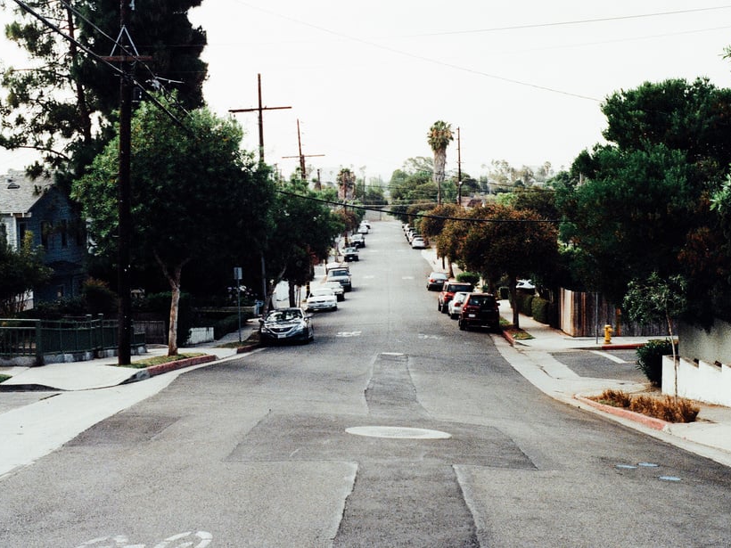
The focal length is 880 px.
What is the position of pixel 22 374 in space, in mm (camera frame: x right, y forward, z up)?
(-7908, 20379, -2325)

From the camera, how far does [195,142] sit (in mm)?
26987

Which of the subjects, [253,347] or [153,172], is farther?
[253,347]

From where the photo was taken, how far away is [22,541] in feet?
25.5

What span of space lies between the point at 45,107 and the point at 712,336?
33392 millimetres

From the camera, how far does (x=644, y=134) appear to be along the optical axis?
23.2 m

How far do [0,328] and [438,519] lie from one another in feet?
55.0

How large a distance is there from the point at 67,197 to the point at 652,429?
34194 millimetres

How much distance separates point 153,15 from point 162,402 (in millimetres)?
29686

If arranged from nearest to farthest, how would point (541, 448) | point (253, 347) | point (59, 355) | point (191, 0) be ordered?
1. point (541, 448)
2. point (59, 355)
3. point (253, 347)
4. point (191, 0)

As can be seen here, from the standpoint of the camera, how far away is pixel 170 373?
24.1 meters

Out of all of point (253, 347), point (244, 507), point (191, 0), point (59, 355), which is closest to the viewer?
point (244, 507)

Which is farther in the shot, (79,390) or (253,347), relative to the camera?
(253,347)

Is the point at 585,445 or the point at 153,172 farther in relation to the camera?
the point at 153,172

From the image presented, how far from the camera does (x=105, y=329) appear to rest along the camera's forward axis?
2758 centimetres

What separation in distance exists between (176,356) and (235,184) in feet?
18.8

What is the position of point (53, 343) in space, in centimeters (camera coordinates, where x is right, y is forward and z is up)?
(-828, 2347, -185)

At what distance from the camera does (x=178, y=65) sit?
43.8 metres

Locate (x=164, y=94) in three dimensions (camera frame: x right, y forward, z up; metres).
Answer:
(-6.67, 29.32, 5.98)

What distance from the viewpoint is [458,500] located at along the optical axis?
9.04 m

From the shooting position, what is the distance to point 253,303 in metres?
54.7

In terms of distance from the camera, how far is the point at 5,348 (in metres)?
22.0

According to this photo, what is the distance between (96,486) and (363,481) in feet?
9.73
